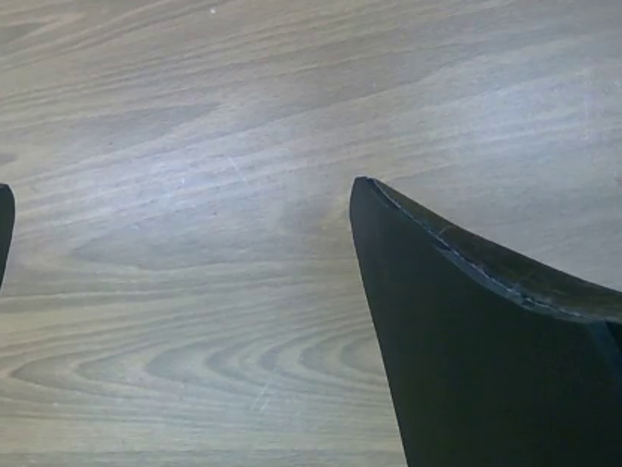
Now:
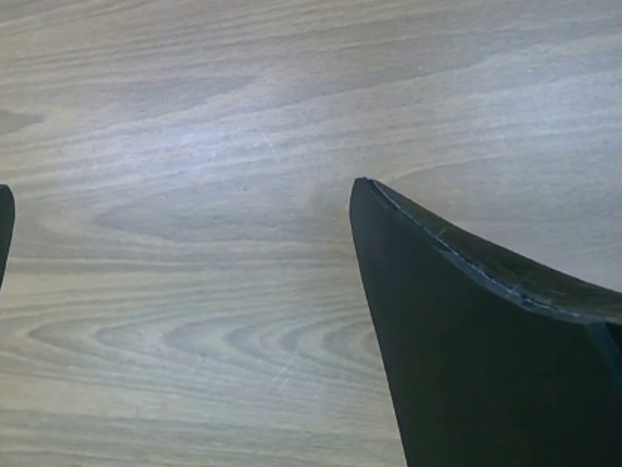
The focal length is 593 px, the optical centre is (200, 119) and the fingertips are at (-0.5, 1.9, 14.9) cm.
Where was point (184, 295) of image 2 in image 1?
[163, 322]
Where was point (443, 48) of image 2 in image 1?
[394, 65]
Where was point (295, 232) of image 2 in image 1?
[267, 252]
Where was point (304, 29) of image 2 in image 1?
[261, 54]
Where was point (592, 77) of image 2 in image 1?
[533, 83]
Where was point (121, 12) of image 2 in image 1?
[86, 49]
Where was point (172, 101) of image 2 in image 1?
[140, 132]
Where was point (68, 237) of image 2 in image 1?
[45, 273]
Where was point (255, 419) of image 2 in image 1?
[240, 441]
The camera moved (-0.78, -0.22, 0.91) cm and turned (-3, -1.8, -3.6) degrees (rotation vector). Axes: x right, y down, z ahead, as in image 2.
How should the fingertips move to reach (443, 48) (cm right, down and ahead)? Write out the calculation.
Match in image 1: (394, 65)
Lens distortion: small
With the camera's turn undone = (394, 65) rotated by (3, 1.8, 3.6) degrees = (420, 46)
Disparity in x = 420 - 443 = -23 px
Pixels from centre = 420 - 200 = 220 px
Depth = (focal length * move right - pixels from centre * move ahead) / disparity = (593 * (-0.78) - 220 * 0.91) / (-23) = (-462.54 - 200.2) / (-23) = -662.74 / (-23) = 28.8 cm
Right of the camera = (x - centre x) * depth / focal length = (443 - 200) * 28.8 / 593 = 11.8 cm
Down from the camera = (y - centre y) * depth / focal length = (48 - 119) * 28.8 / 593 = -3.4 cm
Offset = (right, down, depth) - fingertips = (11.8, -3.4, 28.8) - (-0.5, 1.9, 14.9) = (12.3, -5.3, 13.9) cm
Between the fingers? no
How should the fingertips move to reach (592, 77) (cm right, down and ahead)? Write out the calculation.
Match in image 1: (533, 83)
Lens distortion: small
With the camera's turn undone = (533, 83) rotated by (3, 1.8, 3.6) degrees = (562, 73)
Disparity in x = 562 - 592 = -30 px
Pixels from centre = 562 - 200 = 362 px
Depth = (focal length * move right - pixels from centre * move ahead) / disparity = (593 * (-0.78) - 362 * 0.91) / (-30) = (-462.54 - 329.42) / (-30) = -791.96 / (-30) = 26.4 cm
Right of the camera ~ 17.7 cm
Down from the camera ~ -1.9 cm
Offset = (right, down, depth) - fingertips = (17.7, -1.9, 26.4) - (-0.5, 1.9, 14.9) = (18.2, -3.8, 11.5) cm
Between the fingers? no
